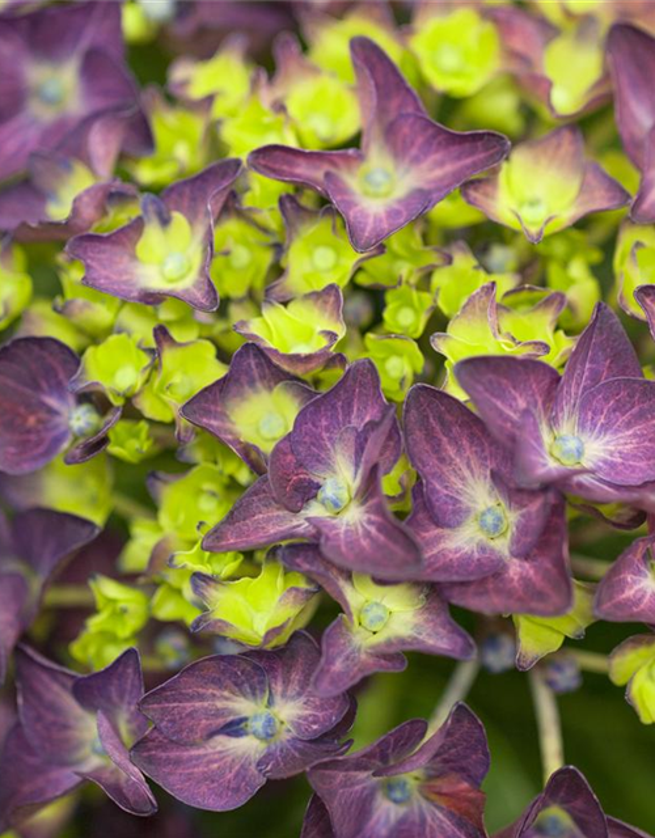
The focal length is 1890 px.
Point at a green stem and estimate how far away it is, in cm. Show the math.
Position in the image: (546, 723)
Edges: (537, 667), (546, 782)
Size in pixels = √((546 - 537)² + (782 - 667)²) = 115 px
Real size ≈ 1.6 cm
Depth = focal length × real size / size in pixels = 1890 × 1.6 / 115 = 26.3 cm
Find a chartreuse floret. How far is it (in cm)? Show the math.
Position in the image: (110, 622)
Edges: (88, 665), (130, 585)
Size in pixels = √((130 - 88)² + (665 - 585)²) = 90 px
Real size ≈ 1.3 cm
Depth = focal length × real size / size in pixels = 1890 × 1.3 / 90 = 27.3 cm
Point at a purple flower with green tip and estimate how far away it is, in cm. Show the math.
Position in the image: (385, 156)
Edges: (254, 169), (501, 135)
Size in pixels = √((501 - 254)² + (169 - 135)²) = 249 px
Real size ≈ 3.5 cm
Depth = focal length × real size / size in pixels = 1890 × 3.5 / 249 = 26.6 cm
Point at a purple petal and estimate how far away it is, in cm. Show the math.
Position in the image: (202, 769)
Edges: (131, 756), (265, 781)
Size in pixels = √((265 - 131)² + (781 - 756)²) = 136 px
Real size ≈ 1.8 cm
Depth = focal length × real size / size in pixels = 1890 × 1.8 / 136 = 25.0 cm
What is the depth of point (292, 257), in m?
0.262
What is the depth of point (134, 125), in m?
0.291
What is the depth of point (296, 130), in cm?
27.6
